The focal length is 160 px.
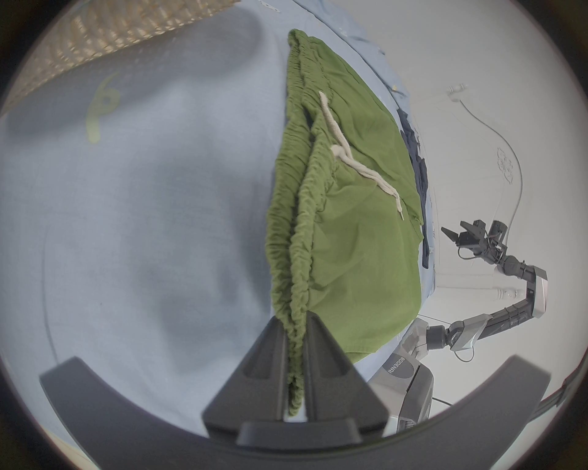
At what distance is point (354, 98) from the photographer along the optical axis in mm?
161

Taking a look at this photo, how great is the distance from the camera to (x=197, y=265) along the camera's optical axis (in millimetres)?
73

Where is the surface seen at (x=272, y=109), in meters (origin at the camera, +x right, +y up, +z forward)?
(-0.017, 0.101, 0.106)

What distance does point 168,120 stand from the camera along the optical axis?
2.43 inches

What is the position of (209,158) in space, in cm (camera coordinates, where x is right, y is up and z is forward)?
(-4.8, 4.4, 7.8)

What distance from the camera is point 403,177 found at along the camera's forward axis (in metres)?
0.236

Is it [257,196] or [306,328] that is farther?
[257,196]

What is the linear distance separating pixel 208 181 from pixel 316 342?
0.099 meters

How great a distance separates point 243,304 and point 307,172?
0.095 meters

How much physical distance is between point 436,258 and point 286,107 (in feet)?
3.477

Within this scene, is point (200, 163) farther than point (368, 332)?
No

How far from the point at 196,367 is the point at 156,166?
111mm

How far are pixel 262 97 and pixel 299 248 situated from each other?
121 millimetres

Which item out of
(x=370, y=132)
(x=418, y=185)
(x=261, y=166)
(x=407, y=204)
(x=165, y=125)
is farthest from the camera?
(x=418, y=185)

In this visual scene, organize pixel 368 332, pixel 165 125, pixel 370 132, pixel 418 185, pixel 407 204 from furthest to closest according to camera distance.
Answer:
pixel 418 185, pixel 407 204, pixel 370 132, pixel 368 332, pixel 165 125

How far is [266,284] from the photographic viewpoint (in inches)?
3.83

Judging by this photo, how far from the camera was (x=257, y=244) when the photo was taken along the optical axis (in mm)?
95

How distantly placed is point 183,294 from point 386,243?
0.202 meters

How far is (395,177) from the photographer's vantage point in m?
0.217

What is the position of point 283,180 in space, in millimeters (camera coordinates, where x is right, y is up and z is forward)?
(-7, 36, 100)

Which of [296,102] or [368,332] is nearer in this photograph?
[296,102]

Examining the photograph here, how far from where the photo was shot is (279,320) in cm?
7.9

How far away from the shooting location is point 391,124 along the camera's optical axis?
0.218 metres
